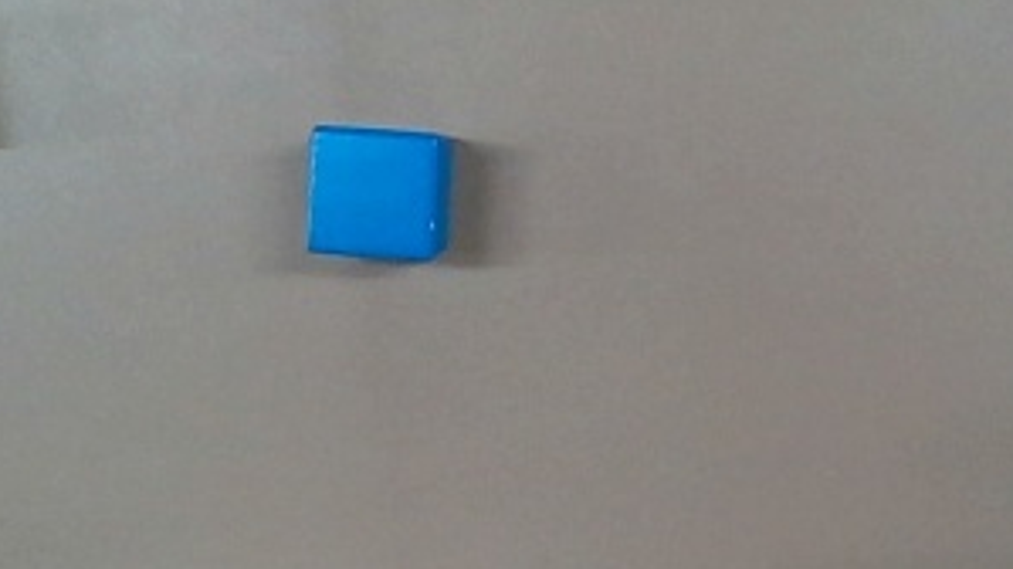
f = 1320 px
Q: How wide does the blue block at (381,181) measure?
A: 0.166 meters
B: 0.054 meters
C: 0.291 meters
D: 0.094 meters
A: B
Q: i need the depth for the blue block at (381,181)
A: 0.503 meters
B: 0.356 meters
A: A
